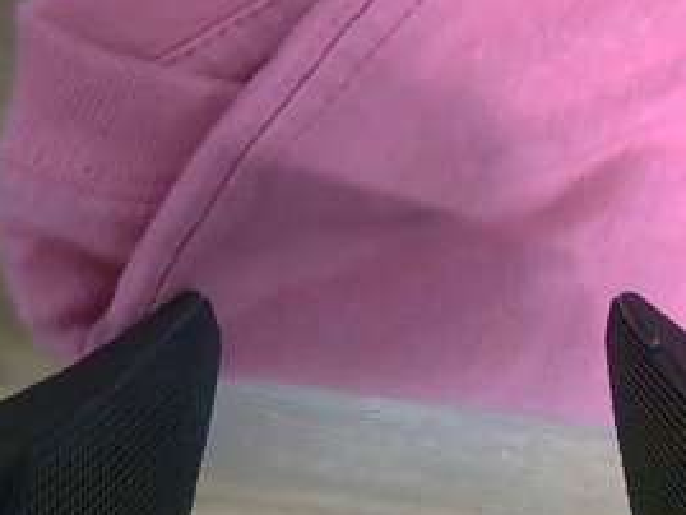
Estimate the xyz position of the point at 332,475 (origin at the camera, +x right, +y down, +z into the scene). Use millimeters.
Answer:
(-1, 39, 186)

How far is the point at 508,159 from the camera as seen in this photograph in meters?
0.163

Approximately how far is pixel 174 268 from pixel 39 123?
0.094 feet

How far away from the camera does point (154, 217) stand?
0.153 metres

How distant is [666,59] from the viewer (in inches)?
6.48

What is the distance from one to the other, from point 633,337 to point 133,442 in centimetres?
6.5

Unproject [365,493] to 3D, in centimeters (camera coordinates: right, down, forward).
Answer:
(0.5, 4.4, 19.0)

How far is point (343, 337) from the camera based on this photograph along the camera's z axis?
0.561ft

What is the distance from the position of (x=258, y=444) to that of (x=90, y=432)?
0.077 metres

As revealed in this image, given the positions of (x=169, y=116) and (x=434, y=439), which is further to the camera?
(x=434, y=439)

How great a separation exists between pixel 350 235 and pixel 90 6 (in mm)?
53

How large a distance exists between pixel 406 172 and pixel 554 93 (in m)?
0.028

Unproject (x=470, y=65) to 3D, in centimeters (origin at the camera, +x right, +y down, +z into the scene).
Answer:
(2.0, -3.0, 15.5)

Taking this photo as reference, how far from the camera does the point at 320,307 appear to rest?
167 mm

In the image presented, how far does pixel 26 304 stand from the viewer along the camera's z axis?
0.154m

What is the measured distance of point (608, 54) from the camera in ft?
0.527

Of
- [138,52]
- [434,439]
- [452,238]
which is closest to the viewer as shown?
[138,52]

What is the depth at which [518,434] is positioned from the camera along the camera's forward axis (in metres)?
0.195

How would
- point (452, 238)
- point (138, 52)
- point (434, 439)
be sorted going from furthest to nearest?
point (434, 439), point (452, 238), point (138, 52)

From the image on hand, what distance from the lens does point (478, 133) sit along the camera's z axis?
159 mm

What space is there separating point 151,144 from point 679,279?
0.101 meters

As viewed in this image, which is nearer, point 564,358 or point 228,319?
point 228,319

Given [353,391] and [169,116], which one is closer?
[169,116]
